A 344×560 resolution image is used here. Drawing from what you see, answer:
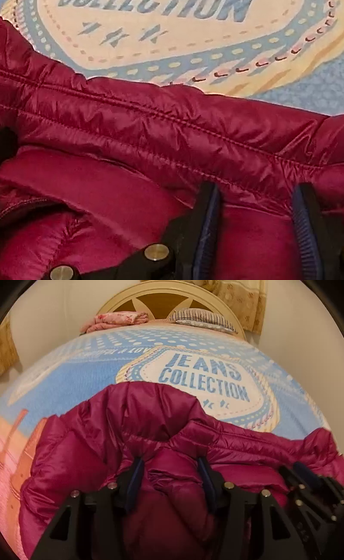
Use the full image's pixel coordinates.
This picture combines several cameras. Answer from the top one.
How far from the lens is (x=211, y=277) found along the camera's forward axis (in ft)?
0.298

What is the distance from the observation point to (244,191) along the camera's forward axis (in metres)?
0.116

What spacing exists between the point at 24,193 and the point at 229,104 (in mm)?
96

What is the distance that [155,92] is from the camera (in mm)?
134

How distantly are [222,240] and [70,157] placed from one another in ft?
0.253

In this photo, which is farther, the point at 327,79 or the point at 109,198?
the point at 327,79

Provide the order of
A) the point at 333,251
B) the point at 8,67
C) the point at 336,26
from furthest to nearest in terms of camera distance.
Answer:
the point at 336,26 > the point at 8,67 > the point at 333,251

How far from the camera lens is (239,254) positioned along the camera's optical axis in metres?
0.097

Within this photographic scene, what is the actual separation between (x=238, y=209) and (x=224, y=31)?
128mm

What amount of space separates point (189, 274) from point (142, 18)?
19.1 cm

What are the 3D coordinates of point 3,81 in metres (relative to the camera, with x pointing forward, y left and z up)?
(0.156, 0.095, 0.029)

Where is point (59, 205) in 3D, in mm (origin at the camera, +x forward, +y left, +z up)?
(122, 47, -27)

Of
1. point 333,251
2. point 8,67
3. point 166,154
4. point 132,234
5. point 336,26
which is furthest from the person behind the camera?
point 336,26

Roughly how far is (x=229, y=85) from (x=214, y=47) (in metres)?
0.035

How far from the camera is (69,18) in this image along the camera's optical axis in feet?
0.776

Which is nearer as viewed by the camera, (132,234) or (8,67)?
(132,234)

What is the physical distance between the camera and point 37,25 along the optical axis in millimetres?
242

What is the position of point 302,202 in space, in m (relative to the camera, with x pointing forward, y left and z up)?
(0.093, -0.040, -0.021)

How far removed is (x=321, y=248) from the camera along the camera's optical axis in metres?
0.073

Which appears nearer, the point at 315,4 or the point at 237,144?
the point at 237,144

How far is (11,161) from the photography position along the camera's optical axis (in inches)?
5.57

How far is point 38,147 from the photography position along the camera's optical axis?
0.497ft

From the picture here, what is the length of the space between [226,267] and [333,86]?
4.62 inches
